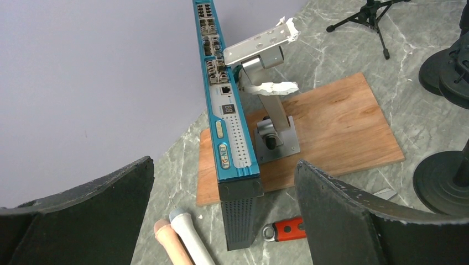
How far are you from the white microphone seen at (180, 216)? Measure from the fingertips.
44.0 cm
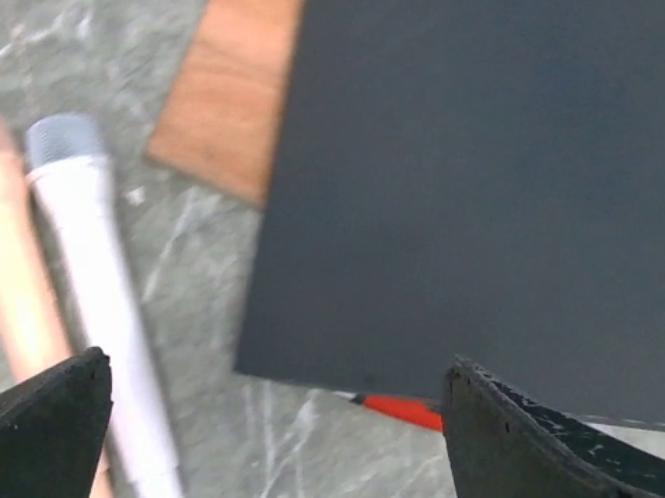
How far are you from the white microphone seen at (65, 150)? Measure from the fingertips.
24.0 cm
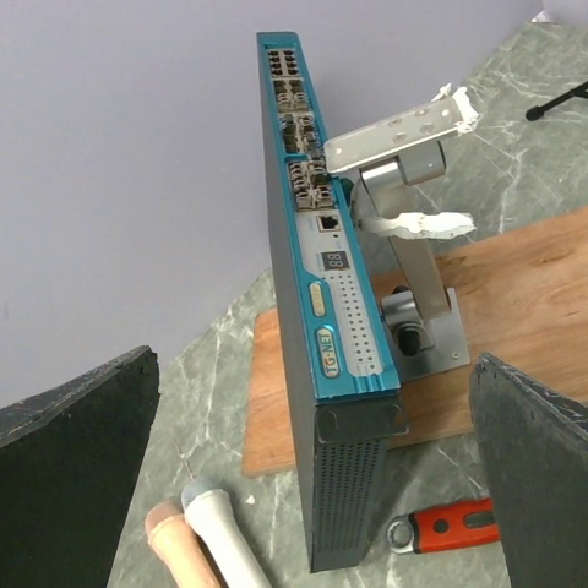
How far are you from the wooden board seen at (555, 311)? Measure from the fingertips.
43.5 cm
